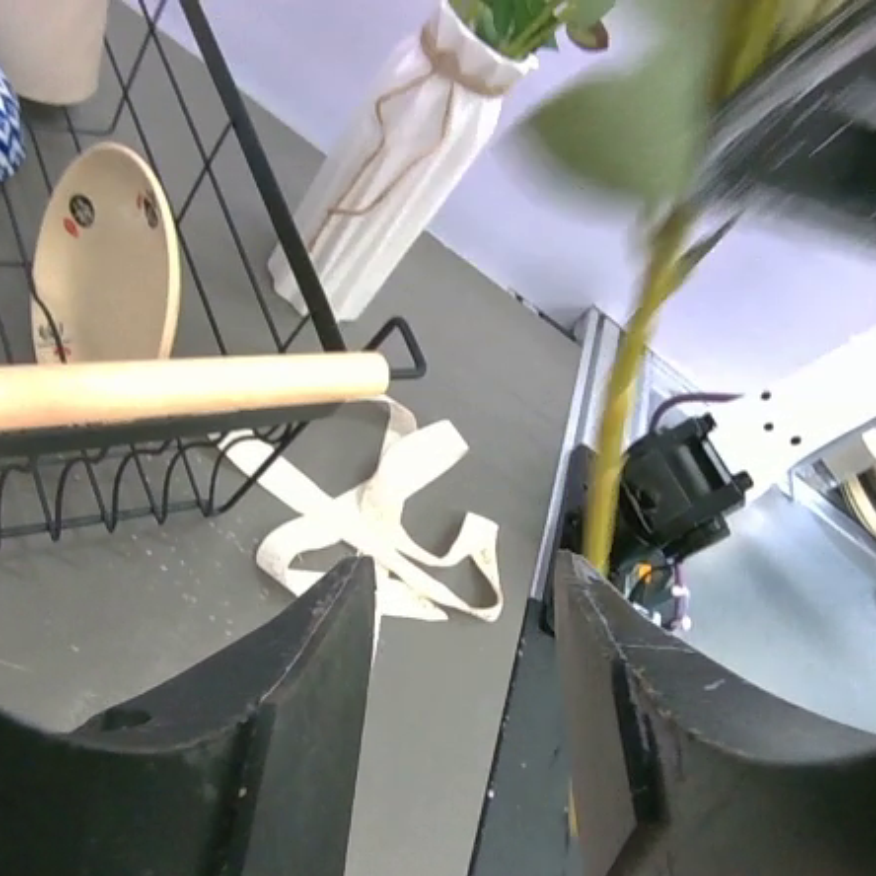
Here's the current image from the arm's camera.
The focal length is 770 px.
**If the goal is to get the small plate at pixel (105, 257) nearer the photo's vertical midline, should I tap its right or left side?**
Left.

**Where, right or left, would the small plate at pixel (105, 257) be in a left-right mirrored copy of the picture?**
Right.

